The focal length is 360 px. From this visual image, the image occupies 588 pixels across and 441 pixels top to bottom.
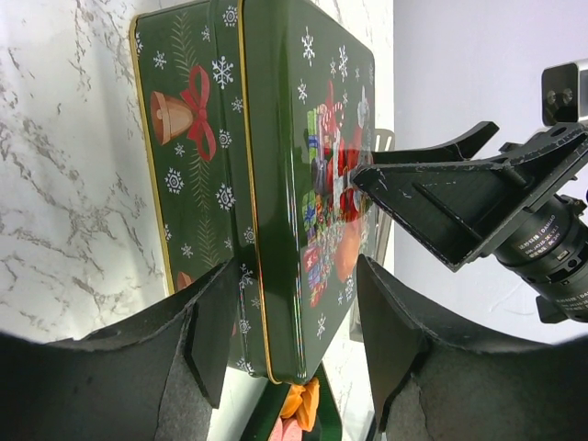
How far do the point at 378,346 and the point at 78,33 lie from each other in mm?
150

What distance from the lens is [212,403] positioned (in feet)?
0.35

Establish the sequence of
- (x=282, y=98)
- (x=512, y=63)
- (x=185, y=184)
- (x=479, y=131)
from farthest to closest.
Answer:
(x=512, y=63), (x=479, y=131), (x=185, y=184), (x=282, y=98)

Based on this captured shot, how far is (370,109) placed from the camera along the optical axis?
0.808ft

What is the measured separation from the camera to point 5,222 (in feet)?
0.37

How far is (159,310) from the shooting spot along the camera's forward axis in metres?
0.09

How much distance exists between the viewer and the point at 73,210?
0.13m

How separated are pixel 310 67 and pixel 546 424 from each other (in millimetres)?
132

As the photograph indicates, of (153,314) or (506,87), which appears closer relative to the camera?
(153,314)

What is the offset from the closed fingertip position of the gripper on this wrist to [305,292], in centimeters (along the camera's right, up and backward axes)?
(0.4, -1.1, -0.3)

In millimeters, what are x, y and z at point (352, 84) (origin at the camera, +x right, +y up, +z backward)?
(29, 76, -198)

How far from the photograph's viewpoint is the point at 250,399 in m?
0.25

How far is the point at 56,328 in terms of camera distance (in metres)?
0.13

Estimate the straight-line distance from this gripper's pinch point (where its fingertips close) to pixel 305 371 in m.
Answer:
0.05

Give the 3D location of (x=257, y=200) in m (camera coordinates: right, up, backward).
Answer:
(-0.016, 0.008, -0.137)

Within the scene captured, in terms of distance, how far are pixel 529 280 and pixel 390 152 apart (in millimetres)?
138

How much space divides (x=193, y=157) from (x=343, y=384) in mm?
407

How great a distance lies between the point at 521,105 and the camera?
0.58m

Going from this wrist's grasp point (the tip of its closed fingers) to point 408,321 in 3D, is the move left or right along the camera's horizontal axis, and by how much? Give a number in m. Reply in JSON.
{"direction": "right", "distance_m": 0.026}

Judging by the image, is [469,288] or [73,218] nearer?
[73,218]

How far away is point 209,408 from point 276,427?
19.2 centimetres

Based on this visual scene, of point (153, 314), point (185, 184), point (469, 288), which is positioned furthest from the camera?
point (469, 288)

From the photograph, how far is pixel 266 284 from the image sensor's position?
0.484ft

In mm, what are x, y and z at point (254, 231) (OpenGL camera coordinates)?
(-17, -4, -141)

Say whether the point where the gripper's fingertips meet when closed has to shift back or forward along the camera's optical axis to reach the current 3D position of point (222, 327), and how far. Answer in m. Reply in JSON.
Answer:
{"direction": "back", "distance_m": 0.030}

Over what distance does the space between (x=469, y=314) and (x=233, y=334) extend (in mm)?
701

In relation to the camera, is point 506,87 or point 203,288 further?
point 506,87
